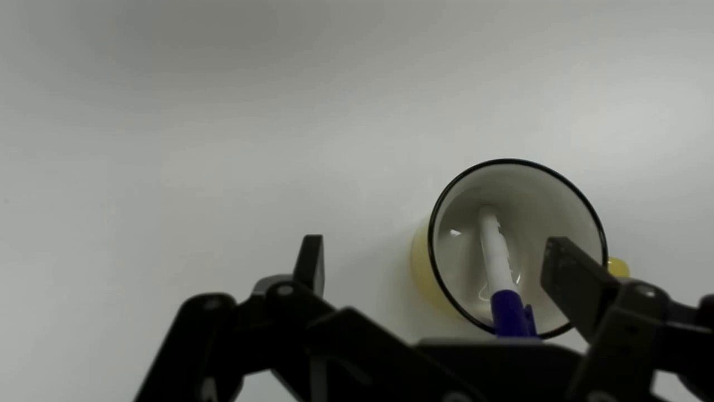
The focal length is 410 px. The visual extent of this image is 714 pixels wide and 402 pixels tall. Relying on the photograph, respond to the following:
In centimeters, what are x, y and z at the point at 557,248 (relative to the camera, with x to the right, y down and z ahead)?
(7.1, 1.6, 14.8)

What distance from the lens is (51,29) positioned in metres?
0.323

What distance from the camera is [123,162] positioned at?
304mm

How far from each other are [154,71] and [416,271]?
253 mm

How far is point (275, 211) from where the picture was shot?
11.89 inches

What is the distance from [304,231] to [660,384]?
0.890ft

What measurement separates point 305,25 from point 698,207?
342 millimetres

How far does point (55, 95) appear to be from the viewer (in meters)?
0.312

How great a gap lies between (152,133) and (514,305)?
277 millimetres

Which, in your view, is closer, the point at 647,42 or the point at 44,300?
the point at 44,300

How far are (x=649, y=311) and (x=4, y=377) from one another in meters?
0.358

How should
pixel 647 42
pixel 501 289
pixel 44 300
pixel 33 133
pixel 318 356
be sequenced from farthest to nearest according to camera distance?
pixel 647 42 → pixel 33 133 → pixel 44 300 → pixel 501 289 → pixel 318 356

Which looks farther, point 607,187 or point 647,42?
point 647,42

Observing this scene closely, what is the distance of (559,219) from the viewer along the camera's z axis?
24.0 cm

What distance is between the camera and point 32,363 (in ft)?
0.890

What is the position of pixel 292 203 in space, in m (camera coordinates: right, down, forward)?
(-0.050, 0.000, 0.304)

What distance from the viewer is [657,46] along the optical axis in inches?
13.73

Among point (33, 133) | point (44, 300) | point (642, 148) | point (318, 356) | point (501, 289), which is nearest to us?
point (318, 356)

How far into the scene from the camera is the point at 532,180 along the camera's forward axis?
0.778 ft

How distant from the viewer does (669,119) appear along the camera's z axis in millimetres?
334

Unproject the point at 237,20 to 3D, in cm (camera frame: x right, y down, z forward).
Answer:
(-9.9, -14.9, 33.4)

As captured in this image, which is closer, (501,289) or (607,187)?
(501,289)

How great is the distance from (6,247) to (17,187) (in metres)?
0.043
